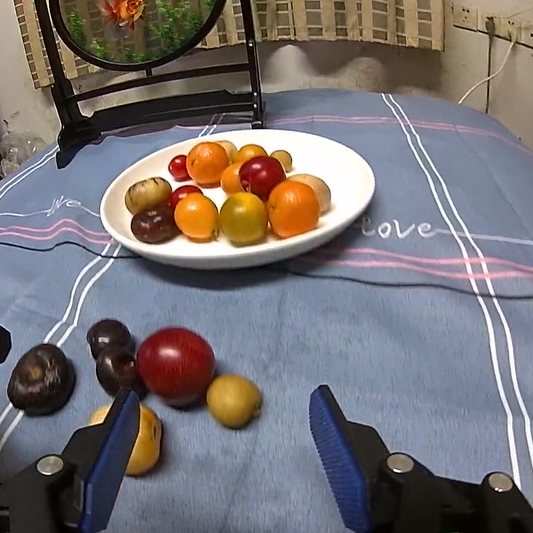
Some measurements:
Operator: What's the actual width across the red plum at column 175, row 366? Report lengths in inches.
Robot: About 1.7 inches.
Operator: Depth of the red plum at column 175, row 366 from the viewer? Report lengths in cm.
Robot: About 17.6 centimetres.
